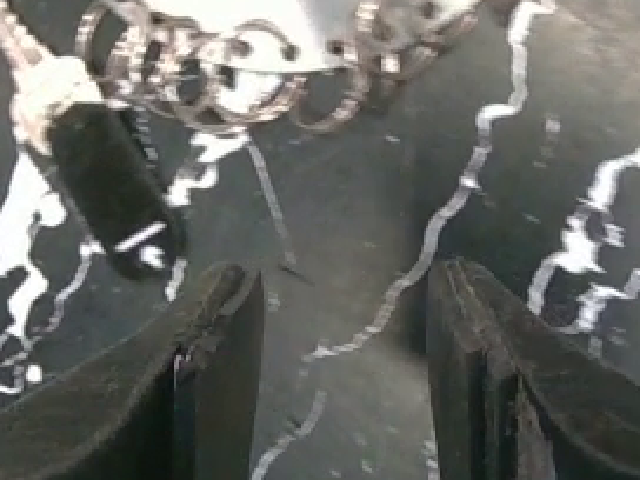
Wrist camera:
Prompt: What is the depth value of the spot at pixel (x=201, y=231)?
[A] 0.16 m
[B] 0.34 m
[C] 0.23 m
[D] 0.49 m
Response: C

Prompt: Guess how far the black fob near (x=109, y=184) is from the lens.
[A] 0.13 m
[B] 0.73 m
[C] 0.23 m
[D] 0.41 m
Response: C

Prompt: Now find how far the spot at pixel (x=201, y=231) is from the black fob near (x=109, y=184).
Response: 0.03 m

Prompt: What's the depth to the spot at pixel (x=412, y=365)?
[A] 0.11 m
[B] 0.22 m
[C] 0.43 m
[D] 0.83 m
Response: B

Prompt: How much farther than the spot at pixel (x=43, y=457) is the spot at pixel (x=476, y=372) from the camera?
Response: 0.04 m

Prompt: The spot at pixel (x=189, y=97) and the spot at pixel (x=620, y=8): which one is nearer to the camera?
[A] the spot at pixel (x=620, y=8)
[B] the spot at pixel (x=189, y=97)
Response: A

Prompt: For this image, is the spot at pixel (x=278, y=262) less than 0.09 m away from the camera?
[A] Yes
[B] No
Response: B

